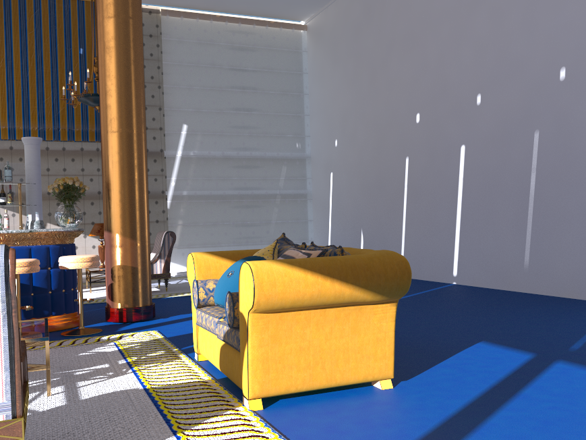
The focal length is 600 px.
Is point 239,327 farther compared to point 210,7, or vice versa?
point 210,7

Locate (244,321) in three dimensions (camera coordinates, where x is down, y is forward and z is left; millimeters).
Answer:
(563, 3315, 269)

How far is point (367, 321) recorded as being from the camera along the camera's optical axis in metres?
3.55

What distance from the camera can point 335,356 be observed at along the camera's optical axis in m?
3.49

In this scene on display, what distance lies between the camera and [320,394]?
359 centimetres

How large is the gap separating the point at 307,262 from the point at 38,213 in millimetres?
5136

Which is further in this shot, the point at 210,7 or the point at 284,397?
the point at 210,7

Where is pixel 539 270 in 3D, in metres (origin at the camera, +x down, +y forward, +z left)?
(0.67, 7.77, -3.22)

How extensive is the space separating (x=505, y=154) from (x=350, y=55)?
199 inches

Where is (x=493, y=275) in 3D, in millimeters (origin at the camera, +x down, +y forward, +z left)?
(802, 8577, -2888)

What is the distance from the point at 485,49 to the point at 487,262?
3073 millimetres

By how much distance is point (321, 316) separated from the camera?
135 inches

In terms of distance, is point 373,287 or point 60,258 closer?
point 373,287

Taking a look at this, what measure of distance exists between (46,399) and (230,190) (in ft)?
32.8

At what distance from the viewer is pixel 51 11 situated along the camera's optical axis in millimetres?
12140

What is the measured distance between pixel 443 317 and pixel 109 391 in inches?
144

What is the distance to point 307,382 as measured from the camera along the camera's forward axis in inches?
135

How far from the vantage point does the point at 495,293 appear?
8.07 meters

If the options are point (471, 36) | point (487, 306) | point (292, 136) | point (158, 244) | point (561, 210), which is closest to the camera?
point (487, 306)

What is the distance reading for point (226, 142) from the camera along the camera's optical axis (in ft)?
44.2

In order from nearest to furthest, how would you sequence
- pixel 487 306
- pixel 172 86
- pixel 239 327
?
pixel 239 327 → pixel 487 306 → pixel 172 86

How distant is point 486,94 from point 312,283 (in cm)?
636

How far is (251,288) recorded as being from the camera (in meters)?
3.17
